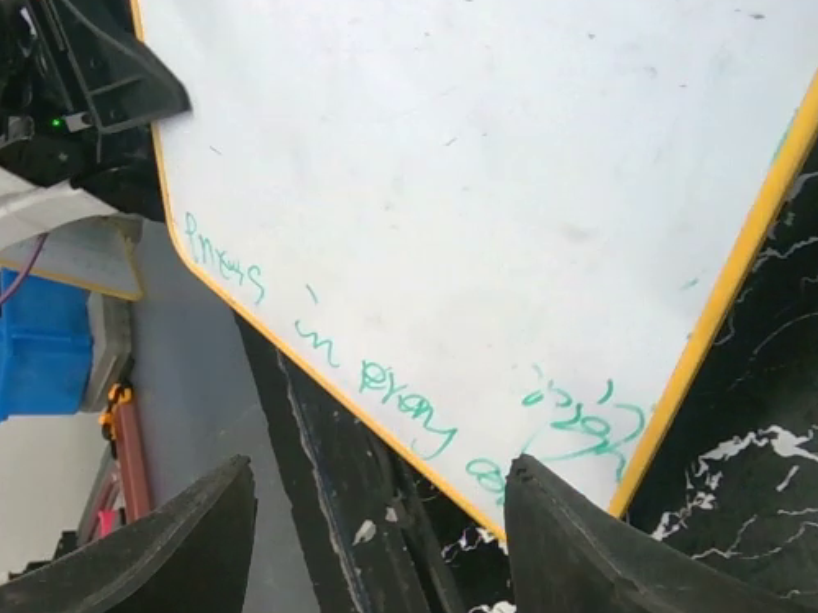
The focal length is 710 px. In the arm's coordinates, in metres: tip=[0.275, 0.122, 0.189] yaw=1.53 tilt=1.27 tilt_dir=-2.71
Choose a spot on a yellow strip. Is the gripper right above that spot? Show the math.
Yellow strip: pixel (722, 295)
Where the gripper would land: (796, 467)
Offset right in the picture ≈ 0.016 m, ignoring height (the point only appears left of the landing spot because of the viewpoint)
Offset up in the picture ≈ 0.050 m
Picture right, in the arm's axes = (cos(yaw), sin(yaw)) = (cos(1.53), sin(1.53)) = (0.041, 0.999)
Picture up, in the arm's axes = (-sin(yaw), cos(yaw)) = (-0.999, 0.041)
Move = offset right × picture right + offset up × picture up = 0.016 × (0.041, 0.999) + 0.050 × (-0.999, 0.041) = (-0.049, 0.018) m
Goal = tip + move = (0.275, 0.122) + (-0.049, 0.018) = (0.226, 0.140) m
Length of the move = √((-0.049)² + 0.018²) = 0.052 m
Lined up (within 0.02 m)? 0.052 ≥ 0.02, so no
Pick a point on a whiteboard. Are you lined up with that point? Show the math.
Whiteboard: pixel (476, 156)
Where the gripper would land: (796, 467)
Offset right in the picture ≈ -0.056 m
Offset up in the picture ≈ 0.113 m
Picture right, in the arm's axes = (cos(yaw), sin(yaw)) = (cos(1.53), sin(1.53)) = (0.041, 0.999)
Picture up, in the arm's axes = (-sin(yaw), cos(yaw)) = (-0.999, 0.041)
Move = offset right × picture right + offset up × picture up = -0.056 × (0.041, 0.999) + 0.113 × (-0.999, 0.041) = (-0.115, -0.051) m
Goal = tip + move = (0.275, 0.122) + (-0.115, -0.051) = (0.160, 0.071) m
Length of the move = √((-0.115)² + (-0.051)²) = 0.126 m
Lined up (within 0.02 m)? 0.126 ≥ 0.02, so no
